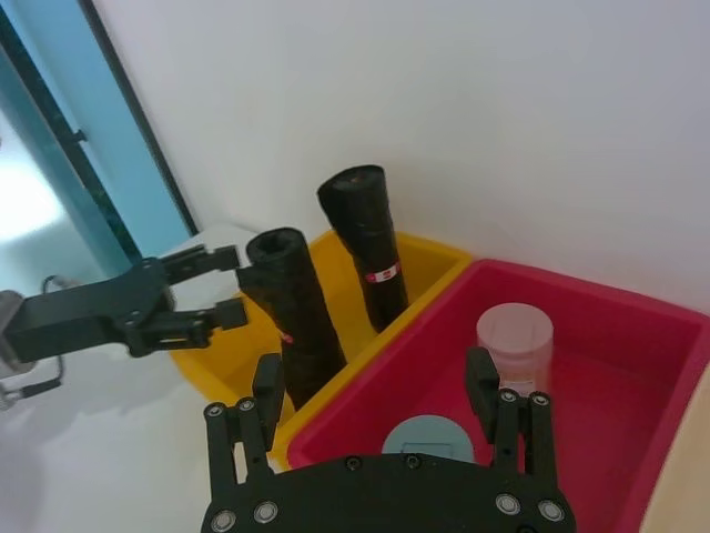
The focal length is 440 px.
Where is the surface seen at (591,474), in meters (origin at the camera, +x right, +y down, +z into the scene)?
(0.153, 0.135, 0.281)

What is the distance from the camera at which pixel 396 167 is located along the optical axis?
41.7cm

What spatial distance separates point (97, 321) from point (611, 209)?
34.9 centimetres

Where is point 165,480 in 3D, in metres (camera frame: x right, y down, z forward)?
(-0.158, 0.177, 0.359)

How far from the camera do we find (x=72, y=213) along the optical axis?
1755 mm

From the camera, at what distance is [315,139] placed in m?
0.477

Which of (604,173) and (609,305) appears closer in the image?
(604,173)

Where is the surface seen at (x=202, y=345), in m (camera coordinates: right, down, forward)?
(-0.097, 0.050, 0.273)

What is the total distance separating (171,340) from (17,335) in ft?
0.316

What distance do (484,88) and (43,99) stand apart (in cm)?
150.0

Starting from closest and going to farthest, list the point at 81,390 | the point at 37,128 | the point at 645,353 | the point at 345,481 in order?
the point at 345,481
the point at 645,353
the point at 81,390
the point at 37,128

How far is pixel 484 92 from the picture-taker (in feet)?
1.037

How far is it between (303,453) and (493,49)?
29.2 centimetres

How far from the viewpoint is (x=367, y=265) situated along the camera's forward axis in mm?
381

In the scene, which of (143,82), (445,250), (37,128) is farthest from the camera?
(37,128)

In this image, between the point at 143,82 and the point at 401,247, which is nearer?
the point at 401,247

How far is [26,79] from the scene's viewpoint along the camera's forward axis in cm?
127.9

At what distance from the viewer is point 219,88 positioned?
555 mm

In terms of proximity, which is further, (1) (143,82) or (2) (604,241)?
(1) (143,82)

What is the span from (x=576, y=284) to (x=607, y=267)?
25 millimetres

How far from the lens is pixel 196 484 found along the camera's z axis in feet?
1.145

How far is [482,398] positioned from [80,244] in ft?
6.690

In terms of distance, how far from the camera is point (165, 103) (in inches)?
27.14
